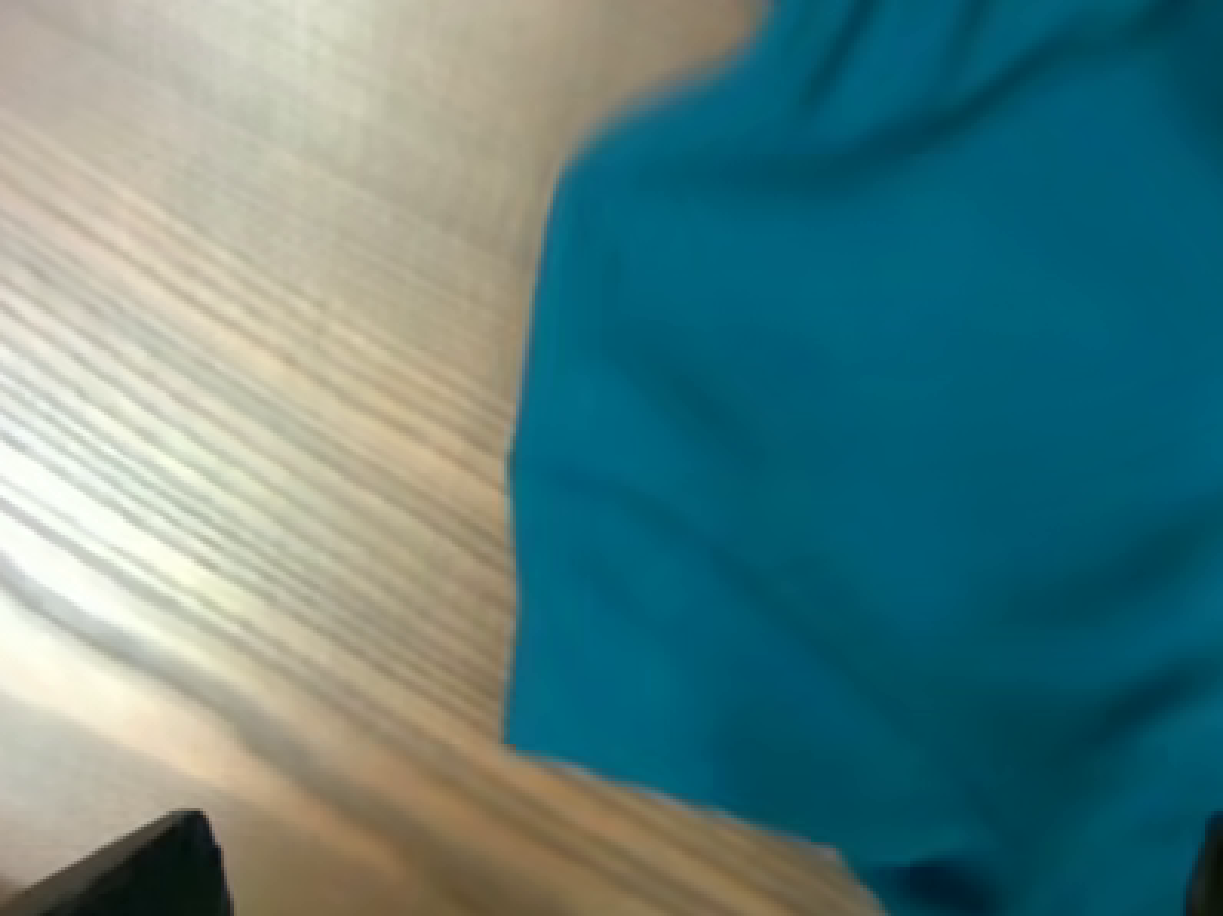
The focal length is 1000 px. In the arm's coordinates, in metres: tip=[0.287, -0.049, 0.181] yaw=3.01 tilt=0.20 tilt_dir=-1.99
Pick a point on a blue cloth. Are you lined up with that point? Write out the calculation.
Blue cloth: at (1104, 444)
Where the gripper would land: (672, 458)
Gap right in the image ≈ 0.123 m
Gap up in the image ≈ 0.004 m
Image right, in the arm's axes = (cos(yaw), sin(yaw)) = (cos(3.01), sin(3.01)) = (-0.991, 0.131)
Image up, in the arm's axes = (-sin(yaw), cos(yaw)) = (-0.131, -0.991)
Move = gap right * image right + gap up * image up = 0.123 * (-0.991, 0.131) + 0.004 * (-0.131, -0.991) = (-0.122, 0.012) m
New position = tip + move = (0.287, -0.049) + (-0.122, 0.012) = (0.165, -0.037) m
Length of the move = sqrt((-0.122)^2 + 0.012^2) = 0.123 m
Lined up (within 0.02 m)? 0.123 >= 0.02, so no
